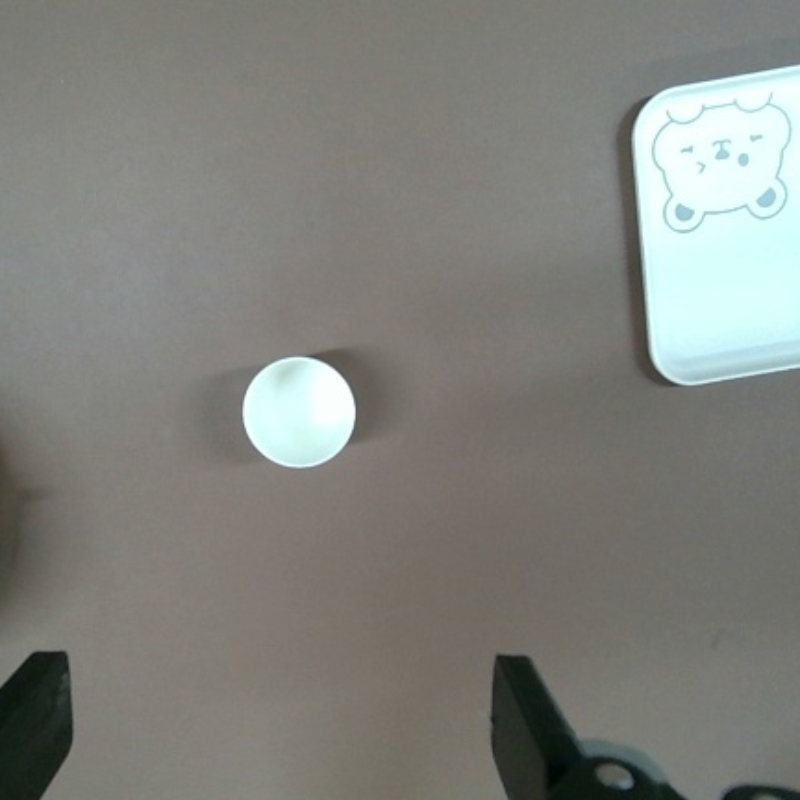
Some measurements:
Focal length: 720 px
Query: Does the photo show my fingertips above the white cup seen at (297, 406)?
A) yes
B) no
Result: B
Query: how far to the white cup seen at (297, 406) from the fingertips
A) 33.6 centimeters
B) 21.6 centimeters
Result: A
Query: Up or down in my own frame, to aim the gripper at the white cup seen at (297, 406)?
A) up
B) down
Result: A
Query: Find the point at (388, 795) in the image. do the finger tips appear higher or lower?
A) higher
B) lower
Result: A
